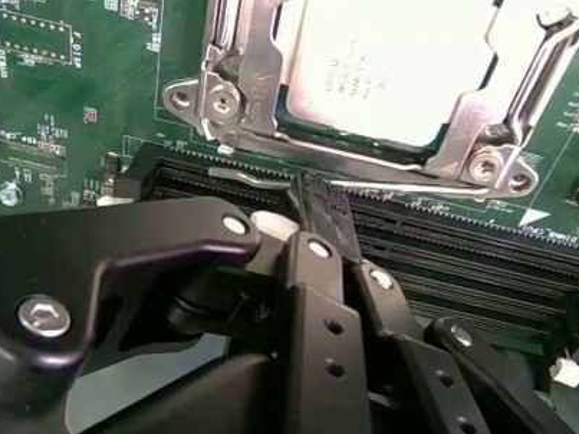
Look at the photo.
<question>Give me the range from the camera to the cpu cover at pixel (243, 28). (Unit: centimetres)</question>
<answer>13.5 cm</answer>
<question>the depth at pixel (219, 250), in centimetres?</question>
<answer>10.5 cm</answer>
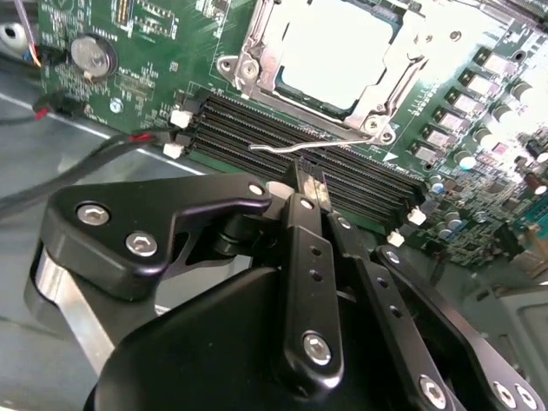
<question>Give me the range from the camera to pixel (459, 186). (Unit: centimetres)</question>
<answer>20.2 cm</answer>
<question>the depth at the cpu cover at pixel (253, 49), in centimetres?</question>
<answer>16.3 cm</answer>
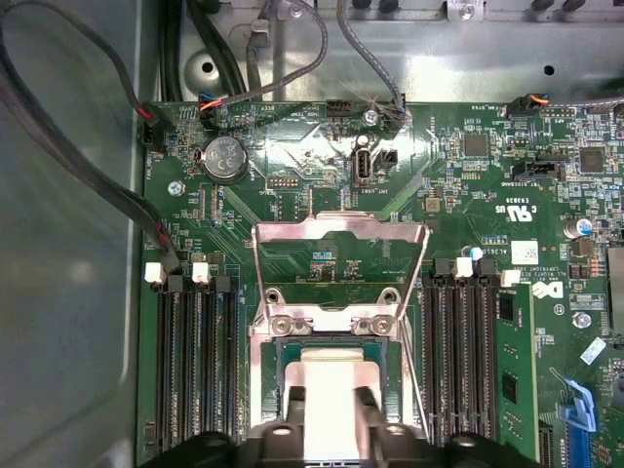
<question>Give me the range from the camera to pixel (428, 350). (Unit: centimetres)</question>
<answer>17.9 cm</answer>
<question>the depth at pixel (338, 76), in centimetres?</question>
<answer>20.7 cm</answer>
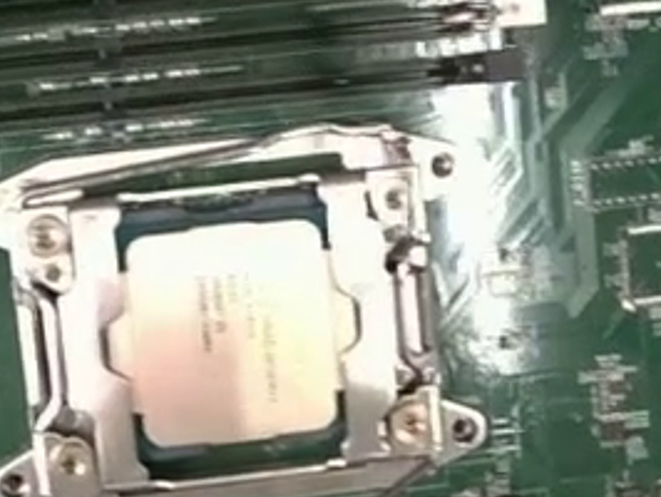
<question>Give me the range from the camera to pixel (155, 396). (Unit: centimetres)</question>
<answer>19.4 cm</answer>
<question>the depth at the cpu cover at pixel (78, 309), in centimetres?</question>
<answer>18.9 cm</answer>
